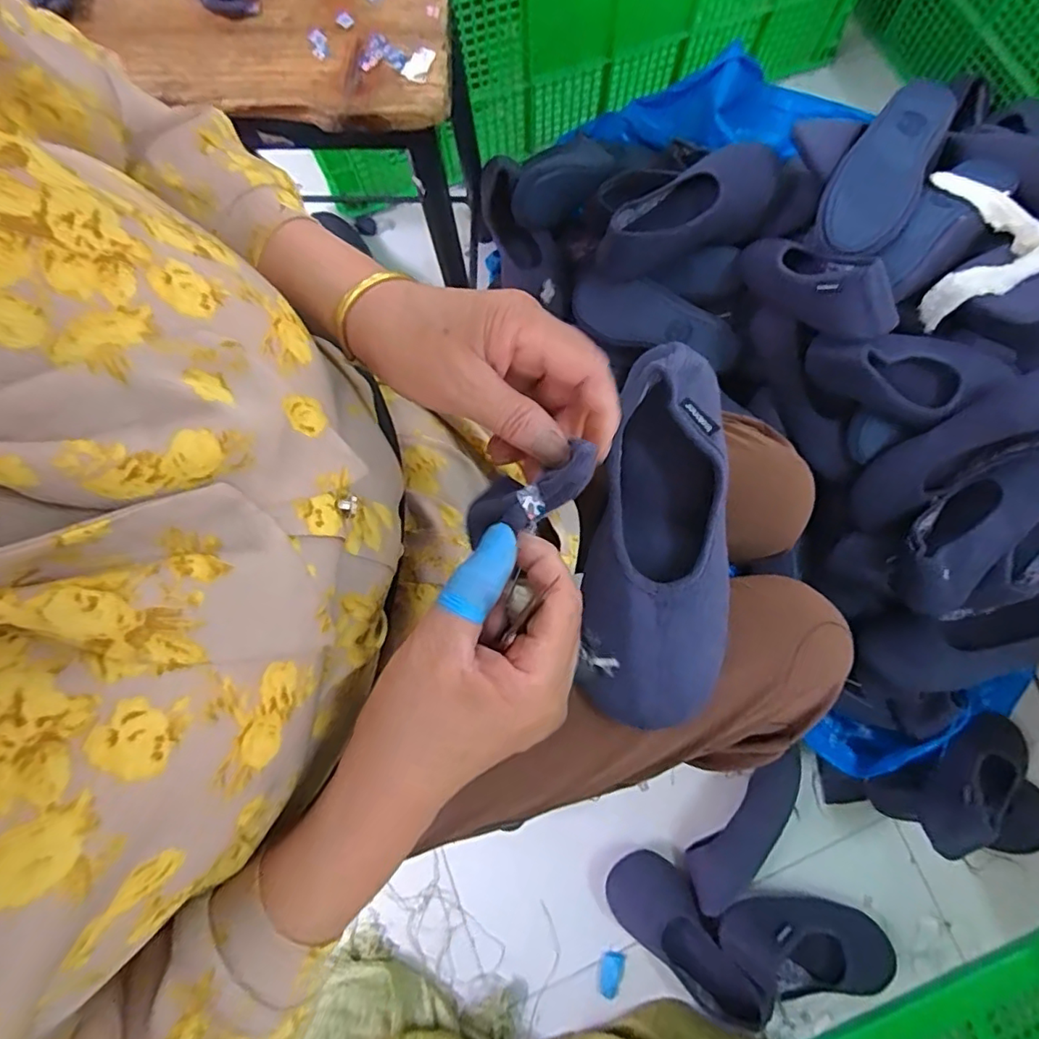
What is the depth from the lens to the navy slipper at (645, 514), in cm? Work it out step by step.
Edge pixels: (669, 344), (647, 731)
Actual size across the line of sight ≈ 26.1 cm
Size in pixels = √((669 - 647)² + (731 - 344)²) = 388 px
Focal length ≈ 570 px
Depth = focal length · actual size / size in pixels = 570 · 26.1 / 388 = 38.3 cm
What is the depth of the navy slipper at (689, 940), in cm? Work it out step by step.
Edge pixels: (616, 864), (769, 1019)
Actual size across the line of sight ≈ 28.2 cm
Size in pixels = √((769 - 616)² + (1019 - 864)²) = 218 px
Depth = focal length · actual size / size in pixels = 570 · 28.2 / 218 = 73.7 cm
